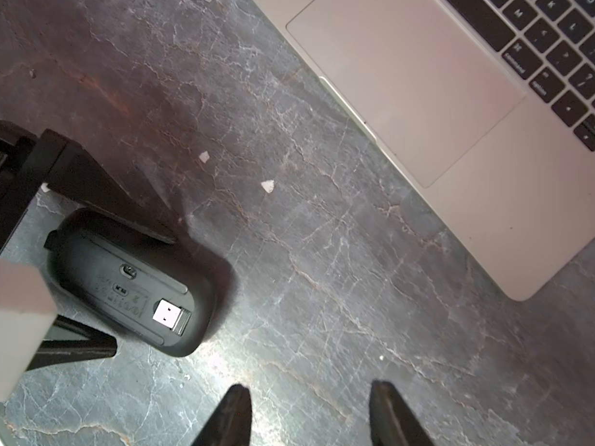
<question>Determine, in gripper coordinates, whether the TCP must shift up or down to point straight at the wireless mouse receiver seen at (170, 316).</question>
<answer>Shift down.</answer>
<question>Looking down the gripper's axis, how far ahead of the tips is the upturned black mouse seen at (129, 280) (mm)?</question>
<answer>About 95 mm, forward only.</answer>
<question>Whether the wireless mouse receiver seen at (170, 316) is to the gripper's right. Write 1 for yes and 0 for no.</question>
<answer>0</answer>
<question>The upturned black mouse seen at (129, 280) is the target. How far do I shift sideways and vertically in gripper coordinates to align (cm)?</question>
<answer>It's 10.8 cm left and 3.0 cm down in the gripper's frame.</answer>
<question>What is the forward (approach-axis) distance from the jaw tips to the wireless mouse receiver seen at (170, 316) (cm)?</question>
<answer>That'd be 8.4 cm.</answer>
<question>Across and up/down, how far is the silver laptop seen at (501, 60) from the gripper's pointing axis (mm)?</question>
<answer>To line the gripper up with the silver laptop seen at (501, 60) in its own frame, it should move 122 mm right and 79 mm up.</answer>
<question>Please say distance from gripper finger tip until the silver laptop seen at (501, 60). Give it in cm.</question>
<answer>It's 22.0 cm.</answer>
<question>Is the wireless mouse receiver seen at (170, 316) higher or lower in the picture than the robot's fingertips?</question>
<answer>The wireless mouse receiver seen at (170, 316) is higher in the picture.</answer>
